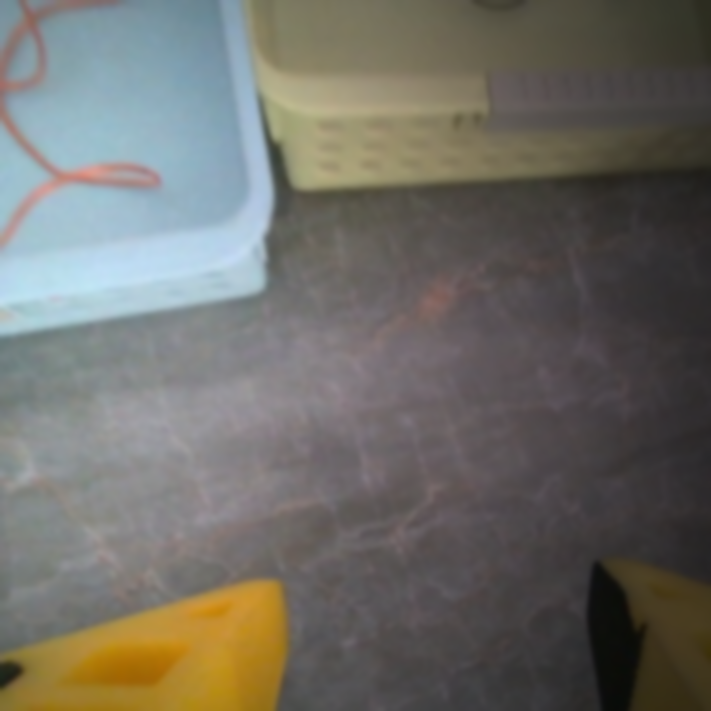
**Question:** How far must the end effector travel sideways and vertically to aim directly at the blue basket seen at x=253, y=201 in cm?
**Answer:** Left 4.5 cm / up 4.5 cm.

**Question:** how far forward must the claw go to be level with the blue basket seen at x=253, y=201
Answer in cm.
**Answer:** 7.8 cm.

